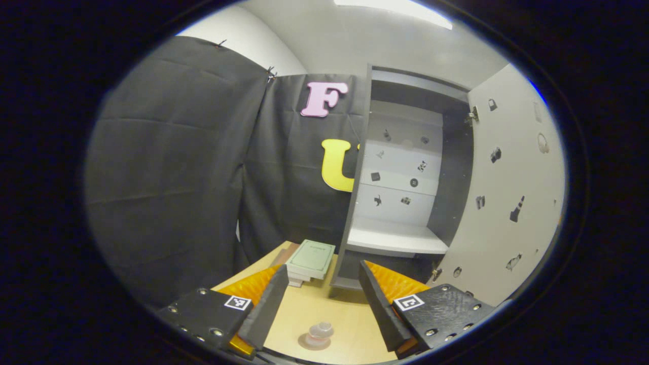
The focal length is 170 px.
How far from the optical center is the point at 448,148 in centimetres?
53.5

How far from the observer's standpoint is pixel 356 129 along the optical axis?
91.2 centimetres

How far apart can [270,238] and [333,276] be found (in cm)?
69.5

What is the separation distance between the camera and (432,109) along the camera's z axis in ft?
1.860

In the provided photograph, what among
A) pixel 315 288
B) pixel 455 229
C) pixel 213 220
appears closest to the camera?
pixel 455 229

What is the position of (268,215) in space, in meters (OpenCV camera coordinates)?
(-0.377, 0.237, 1.045)

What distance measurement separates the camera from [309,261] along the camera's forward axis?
64.0 cm

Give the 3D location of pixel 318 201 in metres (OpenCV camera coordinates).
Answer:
(-0.032, 0.106, 0.952)

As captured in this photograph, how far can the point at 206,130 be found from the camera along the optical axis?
27.57 inches

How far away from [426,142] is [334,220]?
0.699 metres

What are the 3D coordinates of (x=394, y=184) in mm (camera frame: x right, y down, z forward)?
(325, -5, 691)

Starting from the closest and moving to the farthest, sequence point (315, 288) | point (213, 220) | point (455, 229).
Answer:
point (455, 229) < point (315, 288) < point (213, 220)

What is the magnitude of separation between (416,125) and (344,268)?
79.9 centimetres

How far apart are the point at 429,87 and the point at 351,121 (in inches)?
22.77

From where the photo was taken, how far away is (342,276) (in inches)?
20.92

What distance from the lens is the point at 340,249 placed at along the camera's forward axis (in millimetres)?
461

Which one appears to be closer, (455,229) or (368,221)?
(455,229)

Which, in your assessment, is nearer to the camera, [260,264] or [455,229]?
[455,229]

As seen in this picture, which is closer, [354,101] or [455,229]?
[455,229]

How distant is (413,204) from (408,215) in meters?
0.069

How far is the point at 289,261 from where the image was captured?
61.8 cm

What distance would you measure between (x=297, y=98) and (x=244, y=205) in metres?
0.920

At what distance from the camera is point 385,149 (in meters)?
0.689
